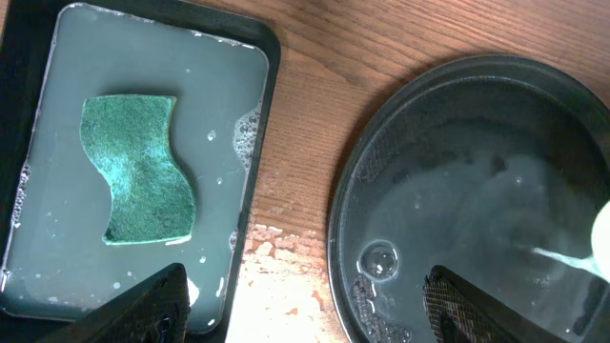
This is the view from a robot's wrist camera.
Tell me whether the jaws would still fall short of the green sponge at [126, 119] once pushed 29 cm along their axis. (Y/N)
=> N
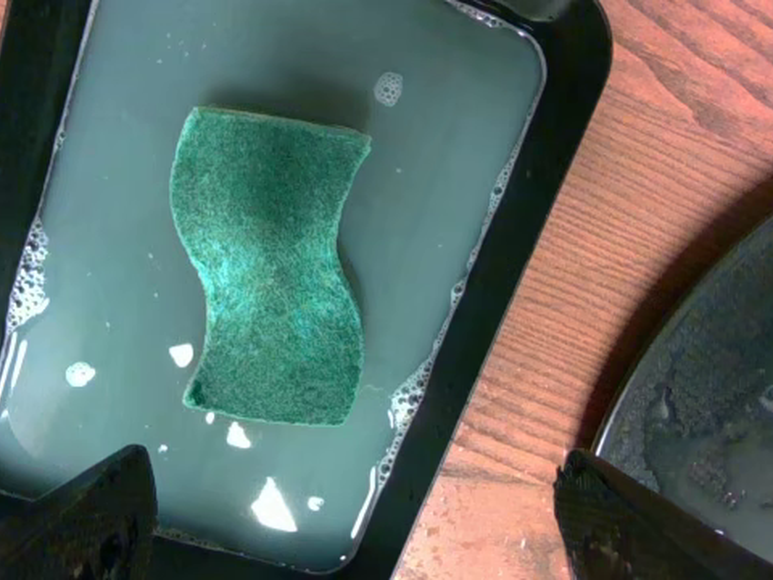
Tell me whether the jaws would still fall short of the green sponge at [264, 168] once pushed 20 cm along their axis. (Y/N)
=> N
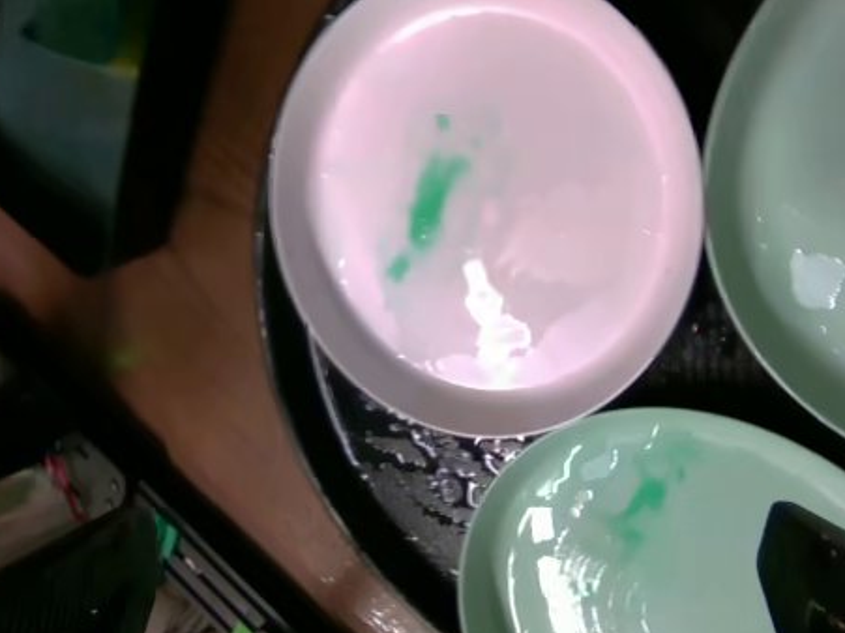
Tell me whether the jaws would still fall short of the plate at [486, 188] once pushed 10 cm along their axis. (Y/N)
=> Y
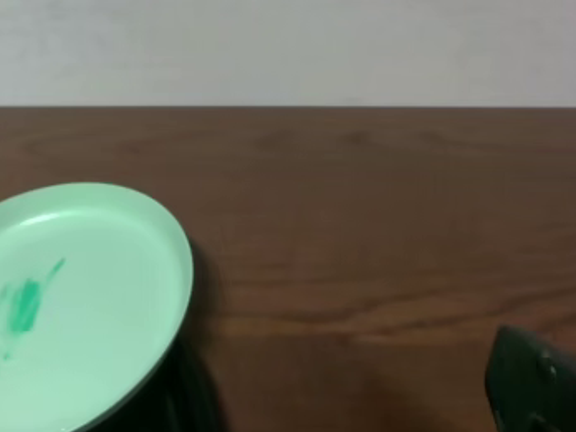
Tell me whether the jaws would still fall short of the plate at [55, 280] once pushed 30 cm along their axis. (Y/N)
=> N
